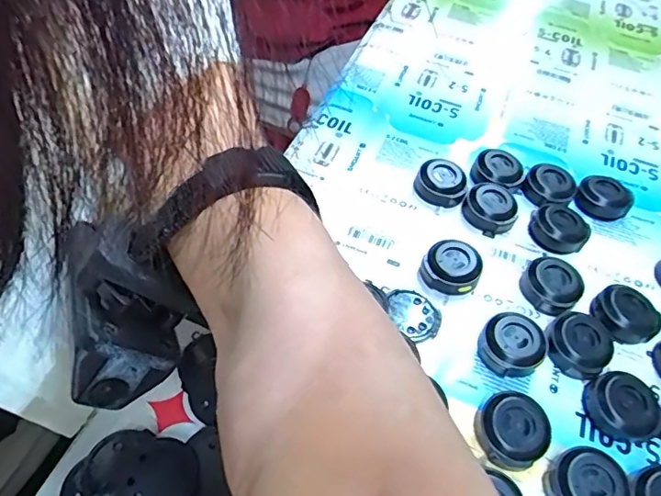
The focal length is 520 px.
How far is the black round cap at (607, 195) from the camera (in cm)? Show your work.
Edge pixels: (574, 198), (633, 198)
Physical span ≈ 3.6 cm
Span in pixels = 633 − 574 = 59 px
Depth = focal length × physical span ÷ span in pixels = 520 × 3.6 ÷ 59 = 31.7 cm
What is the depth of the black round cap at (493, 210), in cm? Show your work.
Edge pixels: (467, 193), (513, 225)
Physical span ≈ 3.2 cm
Span in pixels = √((513 − 467)² + (225 − 193)²) = 56 px
Depth = focal length × physical span ÷ span in pixels = 520 × 3.2 ÷ 56 = 29.7 cm
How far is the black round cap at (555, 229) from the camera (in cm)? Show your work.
Edge pixels: (527, 229), (590, 229)
Physical span ≈ 3.6 cm
Span in pixels = 590 − 527 = 63 px
Depth = focal length × physical span ÷ span in pixels = 520 × 3.6 ÷ 63 = 29.7 cm
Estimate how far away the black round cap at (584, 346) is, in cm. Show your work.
Edge pixels: (580, 312), (580, 379)
Physical span ≈ 3.2 cm
Span in pixels = 379 − 312 = 67 px
Depth = focal length × physical span ÷ span in pixels = 520 × 3.2 ÷ 67 = 24.8 cm
